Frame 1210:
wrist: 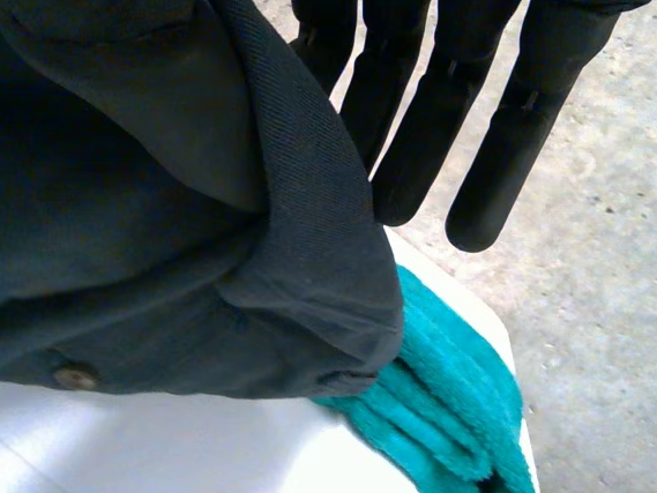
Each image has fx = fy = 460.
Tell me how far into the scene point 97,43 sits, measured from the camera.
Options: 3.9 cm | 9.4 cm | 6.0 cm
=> 6.0 cm
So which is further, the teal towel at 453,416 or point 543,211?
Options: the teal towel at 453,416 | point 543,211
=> point 543,211
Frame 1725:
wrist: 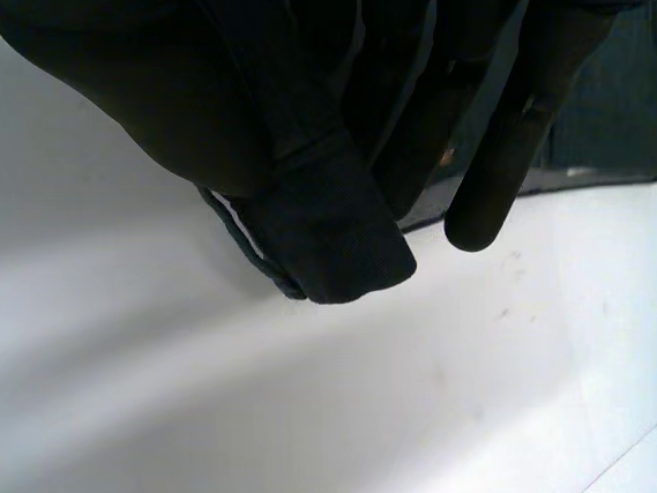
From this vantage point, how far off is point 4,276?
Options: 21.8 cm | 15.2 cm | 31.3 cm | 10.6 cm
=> 15.2 cm
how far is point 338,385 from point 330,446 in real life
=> 2.8 cm.
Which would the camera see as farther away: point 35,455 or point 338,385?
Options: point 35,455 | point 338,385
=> point 338,385
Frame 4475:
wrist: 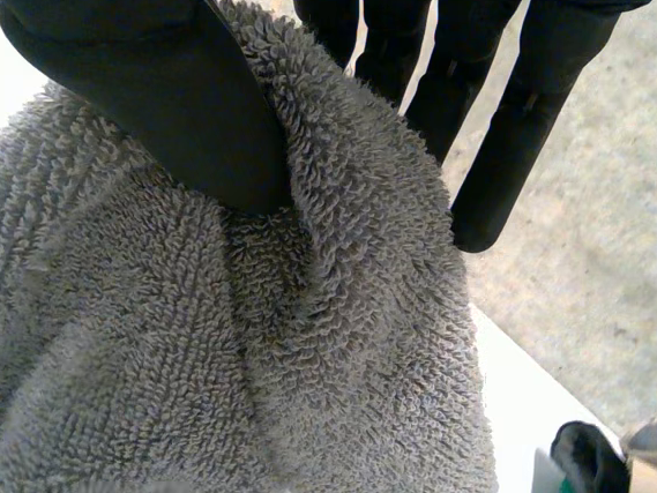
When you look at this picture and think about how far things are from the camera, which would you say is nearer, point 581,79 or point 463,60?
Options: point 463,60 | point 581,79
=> point 463,60
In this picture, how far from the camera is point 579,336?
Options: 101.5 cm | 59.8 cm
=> 59.8 cm
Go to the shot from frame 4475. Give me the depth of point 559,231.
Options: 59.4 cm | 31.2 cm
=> 59.4 cm
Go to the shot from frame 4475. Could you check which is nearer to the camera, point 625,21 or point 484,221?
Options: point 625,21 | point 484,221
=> point 484,221
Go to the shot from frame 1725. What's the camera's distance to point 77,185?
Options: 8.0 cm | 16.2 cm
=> 16.2 cm
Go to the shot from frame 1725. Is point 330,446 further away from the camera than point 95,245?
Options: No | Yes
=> Yes
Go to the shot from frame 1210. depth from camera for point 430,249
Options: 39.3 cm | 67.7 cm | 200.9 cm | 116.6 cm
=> 67.7 cm
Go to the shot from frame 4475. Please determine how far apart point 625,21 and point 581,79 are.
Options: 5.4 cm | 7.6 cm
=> 7.6 cm
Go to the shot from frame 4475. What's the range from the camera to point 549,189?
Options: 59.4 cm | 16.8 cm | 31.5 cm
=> 59.4 cm
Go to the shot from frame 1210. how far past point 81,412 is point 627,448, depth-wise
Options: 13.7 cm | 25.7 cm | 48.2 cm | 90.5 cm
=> 48.2 cm
